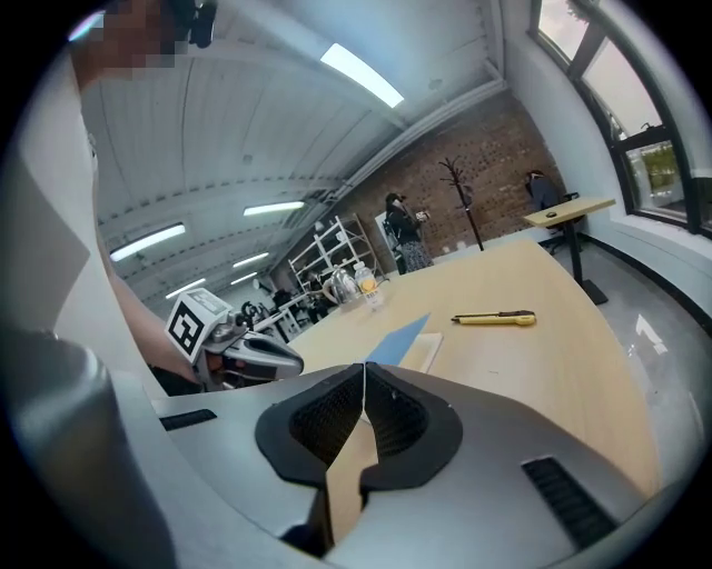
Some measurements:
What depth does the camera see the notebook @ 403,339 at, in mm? ~363 mm
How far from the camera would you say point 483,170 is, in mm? ~1994 mm
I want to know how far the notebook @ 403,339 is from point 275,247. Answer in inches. ~213.1 in
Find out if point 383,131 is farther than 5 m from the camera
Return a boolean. false
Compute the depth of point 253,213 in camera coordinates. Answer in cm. ~235.1 cm
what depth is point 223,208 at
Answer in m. ~2.215 m
